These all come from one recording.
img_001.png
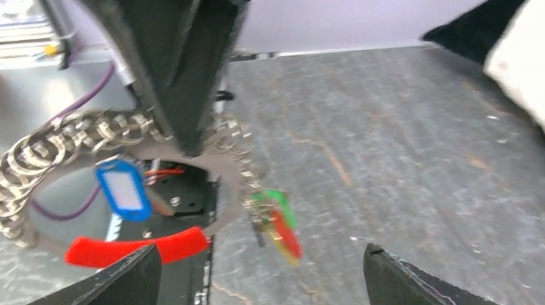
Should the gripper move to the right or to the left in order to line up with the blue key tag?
left
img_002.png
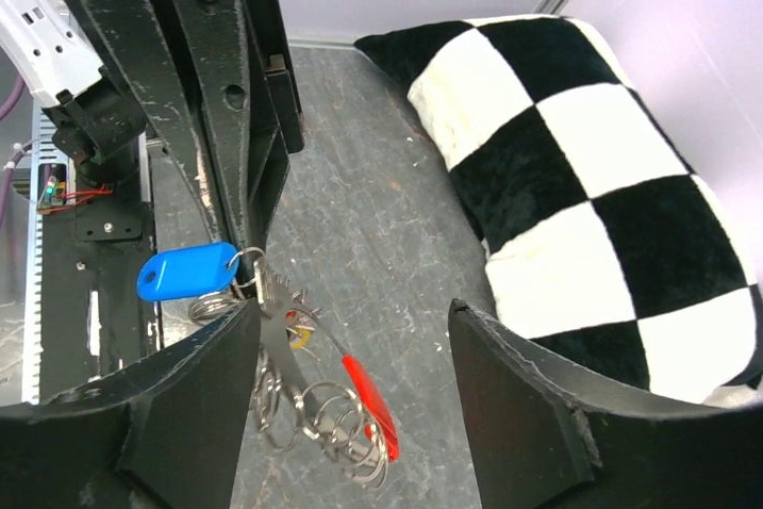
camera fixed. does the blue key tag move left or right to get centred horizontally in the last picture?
right
